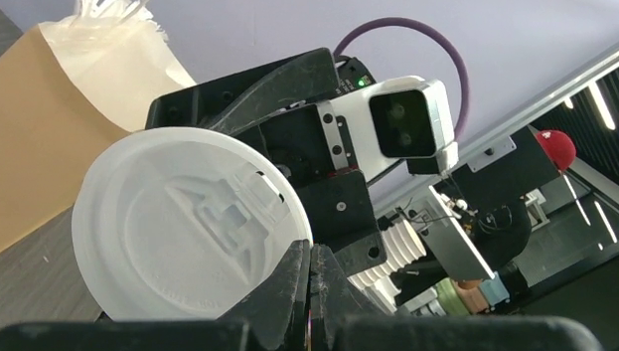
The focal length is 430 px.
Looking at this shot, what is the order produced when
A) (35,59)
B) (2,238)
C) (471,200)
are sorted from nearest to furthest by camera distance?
(35,59)
(2,238)
(471,200)

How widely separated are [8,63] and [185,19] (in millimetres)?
493

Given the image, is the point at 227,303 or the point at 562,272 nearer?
the point at 227,303

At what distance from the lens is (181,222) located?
163 mm

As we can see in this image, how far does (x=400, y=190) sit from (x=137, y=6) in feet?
2.158

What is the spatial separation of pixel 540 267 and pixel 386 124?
5.017 metres

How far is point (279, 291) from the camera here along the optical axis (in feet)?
0.300

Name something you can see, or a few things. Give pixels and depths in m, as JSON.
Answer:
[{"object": "lid", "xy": [183, 224], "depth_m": 0.163}]

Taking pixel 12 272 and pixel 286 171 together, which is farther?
pixel 12 272

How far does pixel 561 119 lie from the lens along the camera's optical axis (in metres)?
4.622

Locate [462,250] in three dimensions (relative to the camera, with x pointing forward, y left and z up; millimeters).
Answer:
(1124, -405, -198)

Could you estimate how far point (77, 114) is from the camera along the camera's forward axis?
1.170 ft

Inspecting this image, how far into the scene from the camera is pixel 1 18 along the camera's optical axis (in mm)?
739

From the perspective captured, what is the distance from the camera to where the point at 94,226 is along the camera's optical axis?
16.1cm

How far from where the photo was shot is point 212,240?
0.535 feet

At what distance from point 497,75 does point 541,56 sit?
90 mm

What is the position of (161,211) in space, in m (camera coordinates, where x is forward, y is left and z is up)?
(0.163, 0.056, -0.014)

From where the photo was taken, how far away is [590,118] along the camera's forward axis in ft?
13.097
